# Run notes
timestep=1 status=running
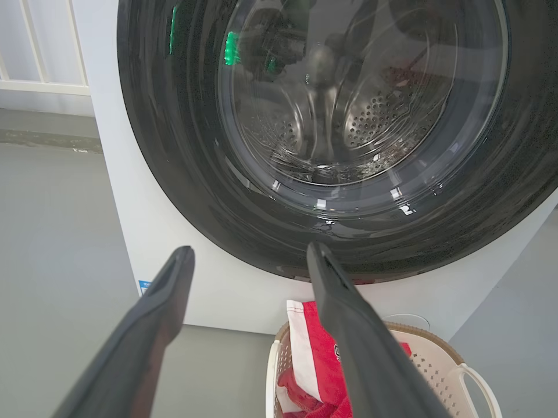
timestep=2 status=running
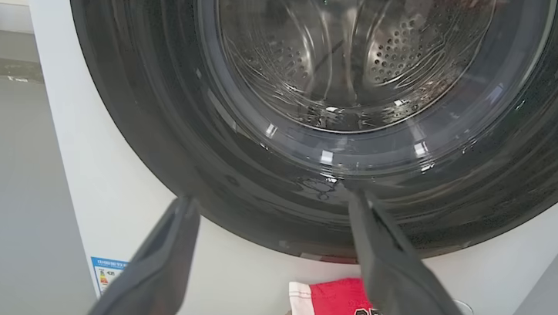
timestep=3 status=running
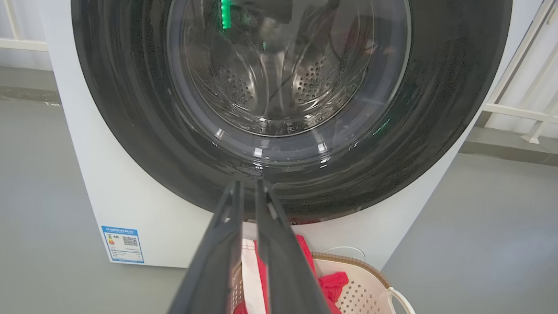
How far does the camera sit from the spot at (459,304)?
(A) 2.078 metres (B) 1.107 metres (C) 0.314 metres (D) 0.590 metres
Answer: (D)
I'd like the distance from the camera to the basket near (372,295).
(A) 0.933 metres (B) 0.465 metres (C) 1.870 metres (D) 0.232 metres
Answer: (B)
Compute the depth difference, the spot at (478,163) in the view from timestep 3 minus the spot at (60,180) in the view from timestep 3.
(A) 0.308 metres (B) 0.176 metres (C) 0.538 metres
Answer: (C)
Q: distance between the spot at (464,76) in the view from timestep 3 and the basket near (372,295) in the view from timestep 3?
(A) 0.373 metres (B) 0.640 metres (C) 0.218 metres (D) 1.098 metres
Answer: (A)
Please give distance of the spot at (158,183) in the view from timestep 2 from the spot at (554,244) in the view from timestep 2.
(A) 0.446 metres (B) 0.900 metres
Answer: (A)
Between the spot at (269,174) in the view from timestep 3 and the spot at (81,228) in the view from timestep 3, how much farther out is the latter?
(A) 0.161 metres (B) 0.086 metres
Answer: (A)
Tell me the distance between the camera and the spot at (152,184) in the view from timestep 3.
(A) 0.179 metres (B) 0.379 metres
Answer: (B)
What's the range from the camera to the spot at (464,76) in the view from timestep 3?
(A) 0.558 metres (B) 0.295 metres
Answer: (B)
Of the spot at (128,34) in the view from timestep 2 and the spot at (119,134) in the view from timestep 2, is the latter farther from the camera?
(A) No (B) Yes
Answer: (B)
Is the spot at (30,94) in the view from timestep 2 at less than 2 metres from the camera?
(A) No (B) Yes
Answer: (B)
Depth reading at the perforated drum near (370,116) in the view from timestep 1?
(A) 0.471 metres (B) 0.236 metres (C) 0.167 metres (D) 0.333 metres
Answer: (D)
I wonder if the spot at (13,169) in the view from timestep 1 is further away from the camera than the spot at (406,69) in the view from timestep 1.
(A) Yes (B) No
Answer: (A)
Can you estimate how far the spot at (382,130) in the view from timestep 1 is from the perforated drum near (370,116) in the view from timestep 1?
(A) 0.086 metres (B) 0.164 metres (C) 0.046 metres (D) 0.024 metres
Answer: (D)
